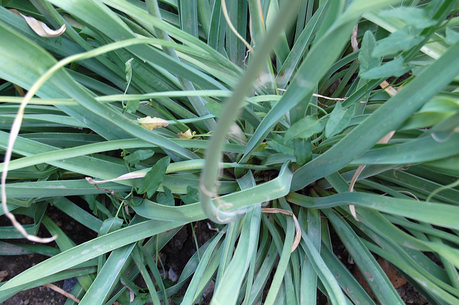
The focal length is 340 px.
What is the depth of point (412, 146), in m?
0.233
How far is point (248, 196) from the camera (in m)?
0.270
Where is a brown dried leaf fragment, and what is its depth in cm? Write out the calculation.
Location: (40, 26)
Opposite edges: (9, 10), (60, 35)
Span in pixels = sqrt((60 - 9)^2 + (35 - 10)^2) = 57 px
Physical span ≈ 6.0 cm
Distance = focal length * physical span / span in pixels = 340 * 6.0 / 57 = 35.8 cm
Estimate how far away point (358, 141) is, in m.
0.254
